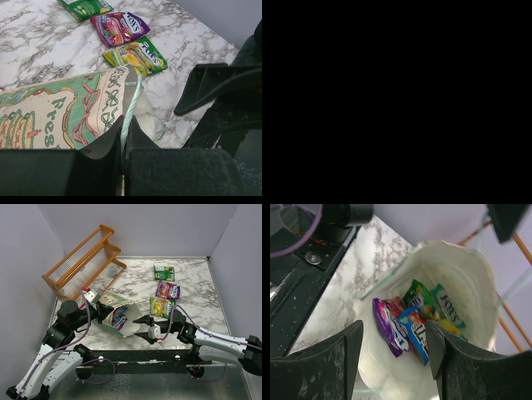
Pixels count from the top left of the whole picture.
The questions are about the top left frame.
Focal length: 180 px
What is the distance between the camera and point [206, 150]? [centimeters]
approximately 3.3 cm
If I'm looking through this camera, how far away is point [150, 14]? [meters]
approximately 0.688 m
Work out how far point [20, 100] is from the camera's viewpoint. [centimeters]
approximately 27.3 cm
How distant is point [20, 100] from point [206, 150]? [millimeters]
approximately 302 mm
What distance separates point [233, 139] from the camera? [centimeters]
approximately 49.7 cm
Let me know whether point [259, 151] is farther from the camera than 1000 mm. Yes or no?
no
